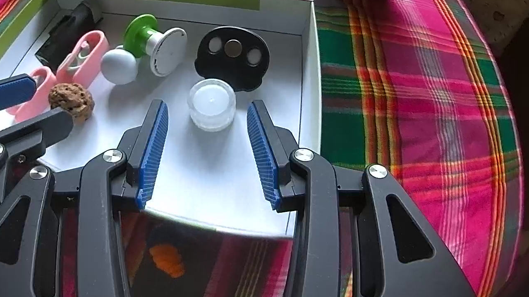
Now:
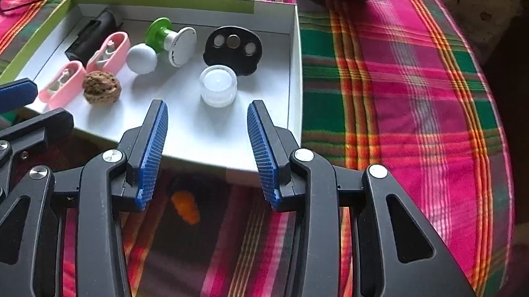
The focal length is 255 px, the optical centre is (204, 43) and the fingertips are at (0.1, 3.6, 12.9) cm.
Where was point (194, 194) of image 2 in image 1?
[177, 247]
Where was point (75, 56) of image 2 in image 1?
[45, 60]
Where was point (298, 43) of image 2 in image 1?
[314, 45]
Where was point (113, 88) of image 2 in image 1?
[83, 105]
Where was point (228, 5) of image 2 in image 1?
out of view
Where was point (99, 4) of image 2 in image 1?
out of view
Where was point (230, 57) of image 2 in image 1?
[229, 68]
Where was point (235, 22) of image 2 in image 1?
[237, 19]
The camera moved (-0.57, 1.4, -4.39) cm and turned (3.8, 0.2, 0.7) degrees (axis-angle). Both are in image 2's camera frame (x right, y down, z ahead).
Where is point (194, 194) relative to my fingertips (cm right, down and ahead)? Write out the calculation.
In image 1: (177, 247)
Lens distortion: too large to triangulate
Depth by eye: about 12.4 cm
Right of the camera: about -0.6 cm
Down from the camera: about 8.4 cm
From the fingertips = (right, down, depth) - fingertips = (-0.6, 8.4, 12.4) - (0.1, 3.6, 12.9) = (-0.7, 4.8, -0.5) cm
Would closing now pinch that exact spot? no
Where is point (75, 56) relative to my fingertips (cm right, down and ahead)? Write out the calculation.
In image 1: (45, 60)
Lens distortion: too large to triangulate
Depth by eye: about 21.0 cm
Right of the camera: about -11.7 cm
Down from the camera: about 1.2 cm
From the fingertips = (right, down, depth) - fingertips = (-11.7, 1.2, 21.0) - (0.1, 3.6, 12.9) = (-11.8, -2.4, 8.1) cm
Would closing now pinch that exact spot? no
